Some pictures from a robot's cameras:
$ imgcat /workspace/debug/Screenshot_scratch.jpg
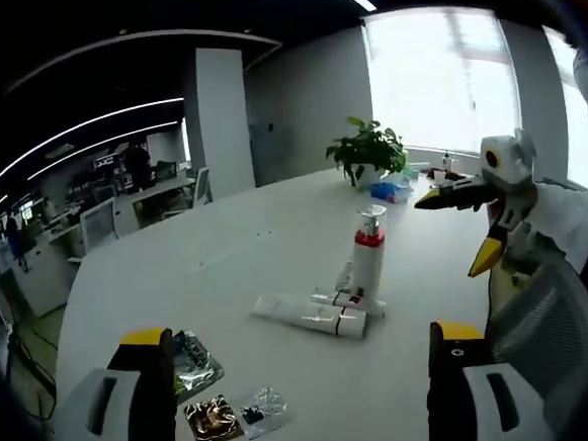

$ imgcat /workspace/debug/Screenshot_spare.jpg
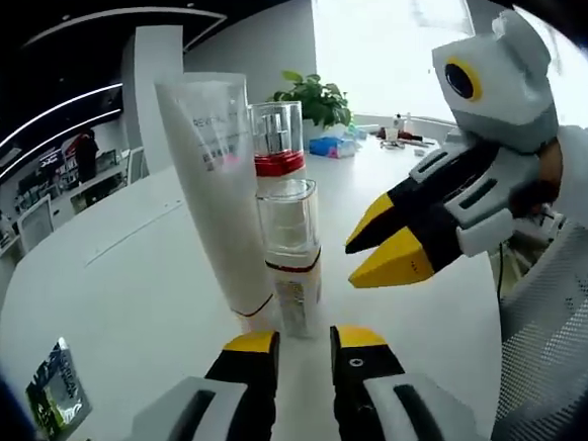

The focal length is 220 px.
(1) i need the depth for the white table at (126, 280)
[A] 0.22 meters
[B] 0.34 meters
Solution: A
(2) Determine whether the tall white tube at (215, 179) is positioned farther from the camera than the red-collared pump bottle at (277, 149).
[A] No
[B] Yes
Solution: A
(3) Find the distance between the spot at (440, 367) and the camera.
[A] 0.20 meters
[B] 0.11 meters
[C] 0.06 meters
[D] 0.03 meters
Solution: B
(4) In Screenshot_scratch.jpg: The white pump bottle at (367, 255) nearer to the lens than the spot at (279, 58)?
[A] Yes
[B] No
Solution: A
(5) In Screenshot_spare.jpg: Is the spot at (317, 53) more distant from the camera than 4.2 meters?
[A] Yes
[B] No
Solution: B
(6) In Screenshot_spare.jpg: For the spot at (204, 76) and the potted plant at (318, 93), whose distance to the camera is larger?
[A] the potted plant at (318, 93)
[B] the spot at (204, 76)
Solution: A
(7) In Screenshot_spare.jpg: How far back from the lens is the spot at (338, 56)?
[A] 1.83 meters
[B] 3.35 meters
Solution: A
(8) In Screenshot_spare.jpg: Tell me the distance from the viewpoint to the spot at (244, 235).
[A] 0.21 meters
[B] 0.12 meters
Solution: B
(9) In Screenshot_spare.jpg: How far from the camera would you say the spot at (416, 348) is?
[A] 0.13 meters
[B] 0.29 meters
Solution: A
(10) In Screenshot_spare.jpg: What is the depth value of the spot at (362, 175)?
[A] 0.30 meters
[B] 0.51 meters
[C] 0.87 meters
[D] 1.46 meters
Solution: B
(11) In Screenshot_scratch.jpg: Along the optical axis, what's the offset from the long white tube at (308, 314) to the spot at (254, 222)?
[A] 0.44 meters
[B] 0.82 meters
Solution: A
